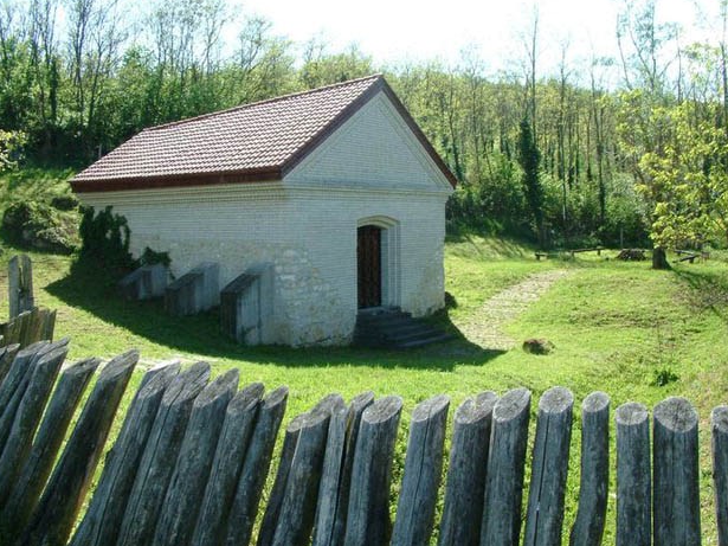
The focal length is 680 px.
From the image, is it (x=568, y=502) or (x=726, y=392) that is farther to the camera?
(x=726, y=392)

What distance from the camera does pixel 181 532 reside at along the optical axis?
11.2 feet

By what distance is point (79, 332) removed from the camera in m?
13.2

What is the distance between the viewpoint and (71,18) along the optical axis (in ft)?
119

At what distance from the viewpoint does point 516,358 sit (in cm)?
1418

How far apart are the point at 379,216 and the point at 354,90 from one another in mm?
3172

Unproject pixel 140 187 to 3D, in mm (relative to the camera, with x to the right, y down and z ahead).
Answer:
(-5646, -2150, 17255)

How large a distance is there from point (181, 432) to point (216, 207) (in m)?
12.8

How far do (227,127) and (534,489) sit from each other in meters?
16.9

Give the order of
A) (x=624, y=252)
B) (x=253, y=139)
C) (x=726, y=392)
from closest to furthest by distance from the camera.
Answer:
(x=726, y=392) < (x=253, y=139) < (x=624, y=252)

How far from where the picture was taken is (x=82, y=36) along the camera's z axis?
36332mm

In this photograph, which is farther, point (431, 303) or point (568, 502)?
point (431, 303)

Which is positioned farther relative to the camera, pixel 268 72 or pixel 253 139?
pixel 268 72

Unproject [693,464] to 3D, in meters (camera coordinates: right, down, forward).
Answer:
(1.34, 0.78, 2.73)

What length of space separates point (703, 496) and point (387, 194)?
1165 cm

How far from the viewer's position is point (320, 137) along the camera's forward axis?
15218 millimetres

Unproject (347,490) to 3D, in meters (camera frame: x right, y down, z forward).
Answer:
(-0.08, 1.04, 3.23)

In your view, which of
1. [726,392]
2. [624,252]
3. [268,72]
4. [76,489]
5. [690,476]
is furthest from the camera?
[268,72]

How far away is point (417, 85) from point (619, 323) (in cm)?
3886

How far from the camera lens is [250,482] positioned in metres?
3.37

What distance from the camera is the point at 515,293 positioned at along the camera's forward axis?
22.1 m

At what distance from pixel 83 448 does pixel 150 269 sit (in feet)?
43.7

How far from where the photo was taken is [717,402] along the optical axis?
37.0 ft
